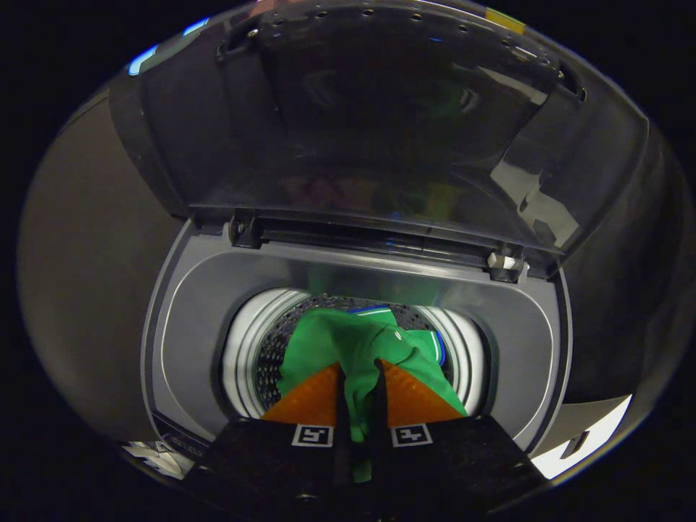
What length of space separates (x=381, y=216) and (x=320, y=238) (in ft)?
0.202

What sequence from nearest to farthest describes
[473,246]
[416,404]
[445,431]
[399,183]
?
[445,431] < [416,404] < [399,183] < [473,246]

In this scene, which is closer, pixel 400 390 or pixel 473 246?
pixel 400 390

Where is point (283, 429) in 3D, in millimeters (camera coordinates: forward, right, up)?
(61, -26, -71)

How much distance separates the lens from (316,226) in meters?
0.222

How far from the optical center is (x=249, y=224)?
0.219m

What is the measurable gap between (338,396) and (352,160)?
17.8 cm

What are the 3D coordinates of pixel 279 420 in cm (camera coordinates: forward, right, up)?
(7.2, -3.1, -7.6)

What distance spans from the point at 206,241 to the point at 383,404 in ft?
0.799

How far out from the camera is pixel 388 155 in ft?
0.512

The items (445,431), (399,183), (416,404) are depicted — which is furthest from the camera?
(399,183)

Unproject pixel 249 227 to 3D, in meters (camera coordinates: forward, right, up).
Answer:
(0.217, -0.099, 0.039)

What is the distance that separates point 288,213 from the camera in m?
0.217

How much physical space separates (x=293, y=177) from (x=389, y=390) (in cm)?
19.0

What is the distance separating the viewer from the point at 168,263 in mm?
200

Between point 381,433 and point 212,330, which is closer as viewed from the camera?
point 381,433

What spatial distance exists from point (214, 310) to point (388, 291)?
0.186 m

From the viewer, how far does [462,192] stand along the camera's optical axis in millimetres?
168

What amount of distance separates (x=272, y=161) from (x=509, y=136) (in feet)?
0.623

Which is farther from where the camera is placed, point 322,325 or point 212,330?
point 212,330

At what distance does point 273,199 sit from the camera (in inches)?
8.08

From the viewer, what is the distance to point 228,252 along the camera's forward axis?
0.686ft

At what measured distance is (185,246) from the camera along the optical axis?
22.4 centimetres
